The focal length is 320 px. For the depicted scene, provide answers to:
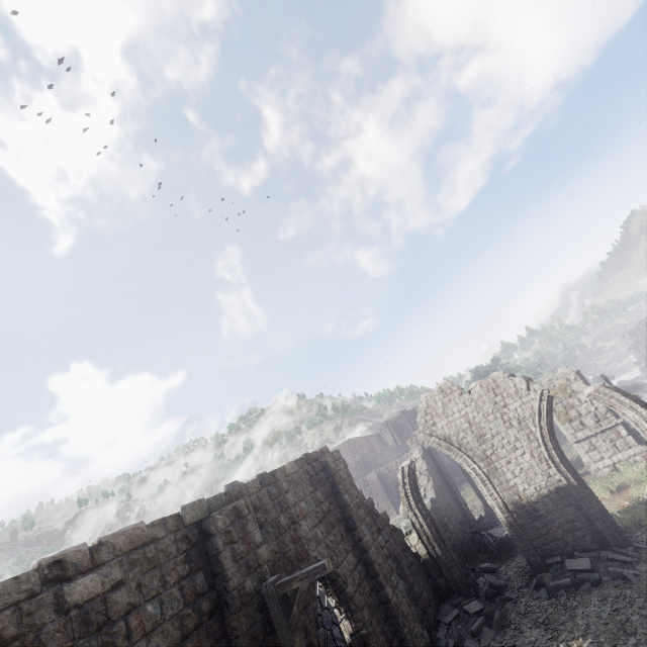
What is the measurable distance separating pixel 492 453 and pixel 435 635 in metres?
6.61

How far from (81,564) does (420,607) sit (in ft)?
38.2

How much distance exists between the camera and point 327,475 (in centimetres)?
1176

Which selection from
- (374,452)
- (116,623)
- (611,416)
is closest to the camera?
(116,623)

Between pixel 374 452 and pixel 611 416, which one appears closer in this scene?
pixel 611 416

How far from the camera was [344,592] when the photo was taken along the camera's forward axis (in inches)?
366

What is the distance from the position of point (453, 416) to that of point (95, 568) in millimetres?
12949

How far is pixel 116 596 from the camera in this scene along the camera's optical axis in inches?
208

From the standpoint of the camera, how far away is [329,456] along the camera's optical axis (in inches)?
479

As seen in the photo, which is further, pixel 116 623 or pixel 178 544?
pixel 178 544

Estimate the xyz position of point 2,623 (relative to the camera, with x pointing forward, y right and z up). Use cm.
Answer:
(424, -421, -393)

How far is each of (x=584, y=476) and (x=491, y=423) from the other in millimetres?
13091

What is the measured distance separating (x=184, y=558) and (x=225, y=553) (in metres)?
0.82

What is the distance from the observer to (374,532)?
1159cm

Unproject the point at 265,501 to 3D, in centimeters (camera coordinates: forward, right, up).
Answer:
(884, -159, -487)

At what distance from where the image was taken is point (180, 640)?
5641mm

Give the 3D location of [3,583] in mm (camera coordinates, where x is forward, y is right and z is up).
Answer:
(4449, -4401, -3580)

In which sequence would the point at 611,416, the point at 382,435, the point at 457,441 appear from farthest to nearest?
the point at 382,435 → the point at 611,416 → the point at 457,441

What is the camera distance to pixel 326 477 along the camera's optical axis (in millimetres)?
11719

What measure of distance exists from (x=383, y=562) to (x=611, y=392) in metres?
10.1

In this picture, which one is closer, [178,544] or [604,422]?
[178,544]

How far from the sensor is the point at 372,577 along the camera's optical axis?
34.1 ft

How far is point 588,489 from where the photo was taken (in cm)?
1184
